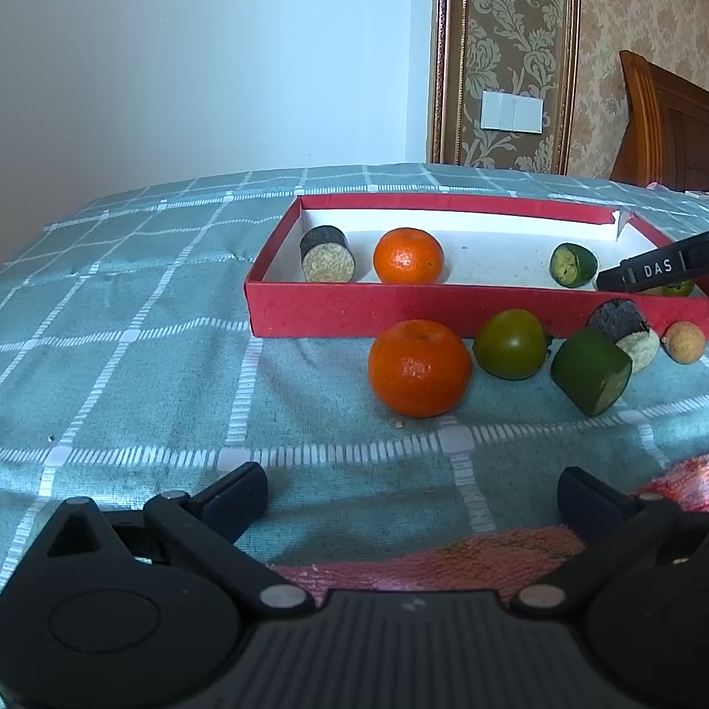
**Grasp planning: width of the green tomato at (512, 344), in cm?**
Approx. 3.3 centimetres.

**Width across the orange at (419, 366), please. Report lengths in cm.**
Approx. 4.2 centimetres.

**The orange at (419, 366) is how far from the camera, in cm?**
Approx. 17.2 centimetres.

